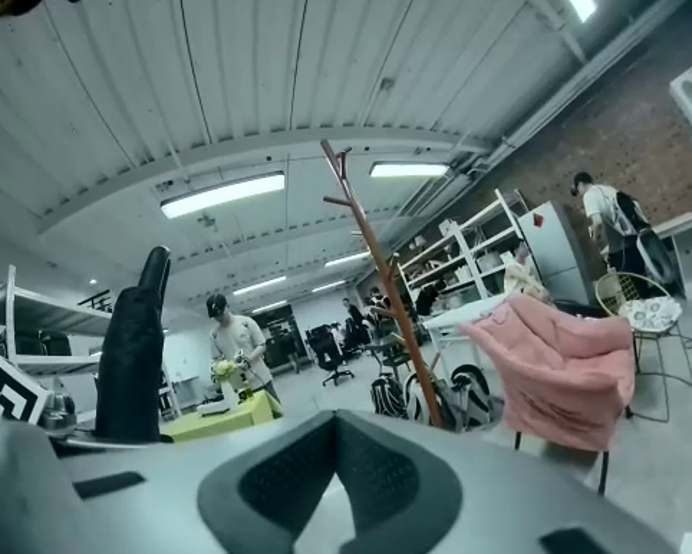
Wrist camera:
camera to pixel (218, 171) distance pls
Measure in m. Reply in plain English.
From where the picture was taken, pixel (218, 171) is about 1.86m away.
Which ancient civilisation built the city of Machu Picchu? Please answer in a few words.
The Inca civilisation
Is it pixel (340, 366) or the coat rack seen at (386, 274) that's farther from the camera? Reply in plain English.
Out of pixel (340, 366) and the coat rack seen at (386, 274), the one further from the camera is pixel (340, 366).
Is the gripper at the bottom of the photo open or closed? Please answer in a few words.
Slightly open, nearly closed
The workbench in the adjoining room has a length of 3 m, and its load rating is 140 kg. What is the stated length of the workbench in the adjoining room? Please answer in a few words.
3 m
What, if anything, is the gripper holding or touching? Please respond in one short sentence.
The gripper does not appear to be holding any object.
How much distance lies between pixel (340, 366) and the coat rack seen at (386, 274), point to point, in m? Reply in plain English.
The distance from pixel (340, 366) to the coat rack seen at (386, 274) is 4.60m.
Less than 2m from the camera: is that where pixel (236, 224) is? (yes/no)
no
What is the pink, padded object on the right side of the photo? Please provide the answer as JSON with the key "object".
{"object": "chair"}
